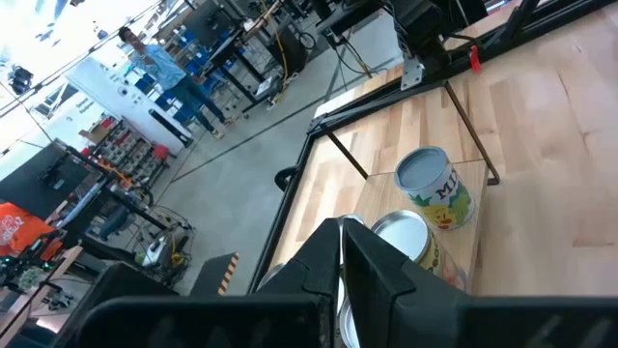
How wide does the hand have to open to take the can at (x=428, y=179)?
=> 5.7 centimetres
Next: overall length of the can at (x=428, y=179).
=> 10.7 centimetres
